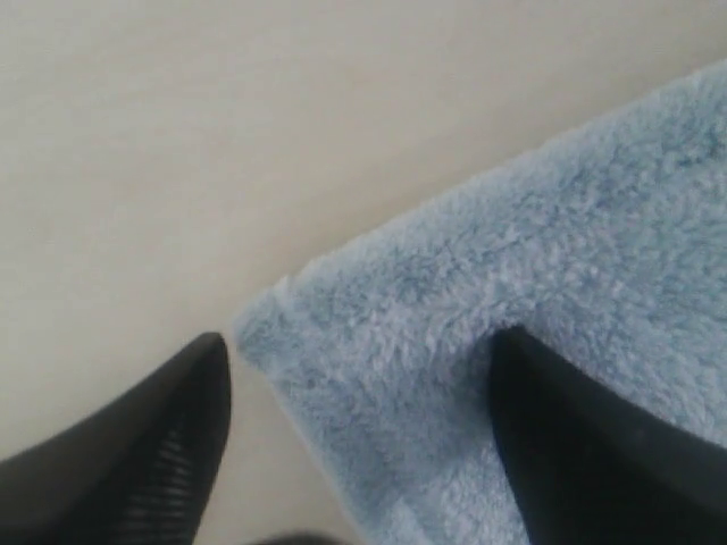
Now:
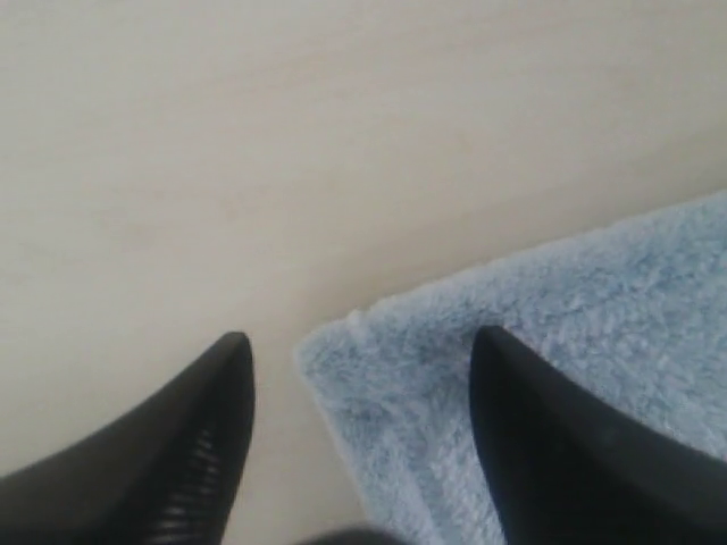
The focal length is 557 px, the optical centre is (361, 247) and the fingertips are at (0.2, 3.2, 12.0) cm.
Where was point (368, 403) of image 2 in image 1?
[309, 373]
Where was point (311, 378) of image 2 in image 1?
[245, 353]
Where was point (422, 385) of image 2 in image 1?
[362, 347]
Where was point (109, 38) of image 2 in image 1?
out of view
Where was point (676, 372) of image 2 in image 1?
[634, 299]
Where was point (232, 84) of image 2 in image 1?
[115, 43]
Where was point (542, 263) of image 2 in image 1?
[469, 196]
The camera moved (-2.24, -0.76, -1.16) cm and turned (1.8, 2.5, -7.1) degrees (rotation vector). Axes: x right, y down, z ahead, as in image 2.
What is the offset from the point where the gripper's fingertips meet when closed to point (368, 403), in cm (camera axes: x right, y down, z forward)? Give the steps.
Same point in image 1: (309, 373)
Lens distortion: small
Without the rotation = (309, 373) rotated by (-1.8, -2.5, 7.1) degrees = (267, 383)
Parallax in x = 267 - 368 = -101 px
Pixels from centre = 267 - 361 = -94 px
Depth = (focal length · move right - pixels from centre · move ahead) / parallax = (557 · (-2.24) - (-94) · (-1.16)) / (-101) = (-1247.68 - 109.04) / (-101) = -1356.72 / (-101) = 13.4 cm
Right of the camera = (x - centre x) · depth / focal length = (368 - 361) · 13.4 / 557 = 0.2 cm
Down from the camera = (y - centre y) · depth / focal length = (403 - 247) · 13.4 / 557 = 3.8 cm
From the fingertips = (right, down, depth) - fingertips = (0.2, 3.8, 13.4) - (0.2, 3.2, 12.0) = (0.0, 0.6, 1.4) cm
Would closing now pinch that exact spot? maybe
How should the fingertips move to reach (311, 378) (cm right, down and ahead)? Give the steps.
Same point in image 1: (245, 353)
Lens distortion: small
Without the rotation = (245, 353) rotated by (-1.8, -2.5, 7.1) degrees = (205, 355)
Parallax in x = 205 - 311 = -106 px
Pixels from centre = 205 - 361 = -156 px
Depth = (focal length · move right - pixels from centre · move ahead) / parallax = (557 · (-2.24) - (-156) · (-1.16)) / (-106) = (-1247.68 - 180.96) / (-106) = -1428.64 / (-106) = 13.5 cm
Right of the camera = (x - centre x) · depth / focal length = (311 - 361) · 13.5 / 557 = -1.2 cm
Down from the camera = (y - centre y) · depth / focal length = (378 - 247) · 13.5 / 557 = 3.2 cm
From the fingertips = (right, down, depth) - fingertips = (-1.2, 3.2, 13.5) - (0.2, 3.2, 12.0) = (-1.4, 0.0, 1.5) cm
Would closing now pinch that exact spot? maybe
